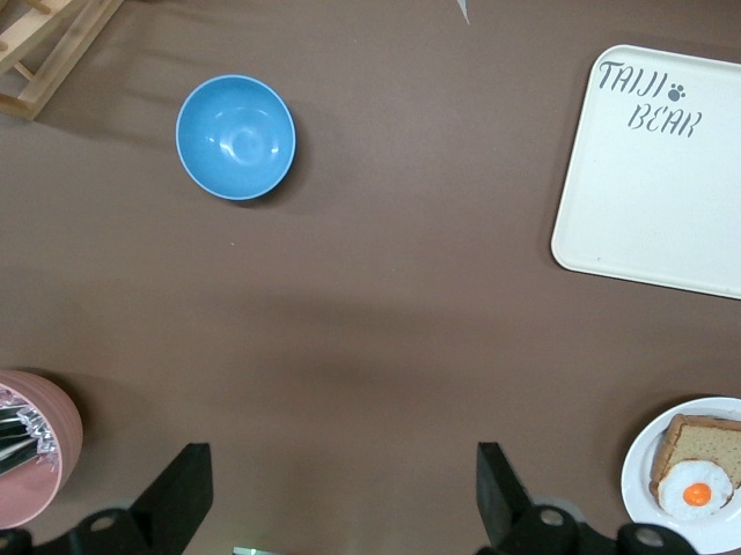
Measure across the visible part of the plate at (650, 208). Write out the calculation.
Real size ≈ 26.8 cm
Opposite edges: (643, 282), (682, 54)
Size in the image = √((682 − 643)² + (282 − 54)²) = 231 px
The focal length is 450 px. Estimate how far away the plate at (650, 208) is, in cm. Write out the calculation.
Distance = focal length × real size ÷ size in the image = 450 × 26.8 ÷ 231 = 52.2 cm
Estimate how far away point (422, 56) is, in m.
0.527
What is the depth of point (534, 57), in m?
0.523
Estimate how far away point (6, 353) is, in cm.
60.2
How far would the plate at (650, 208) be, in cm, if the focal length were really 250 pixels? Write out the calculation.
Distance = focal length × real size ÷ size in the image = 250 × 26.8 ÷ 231 = 29.0 cm
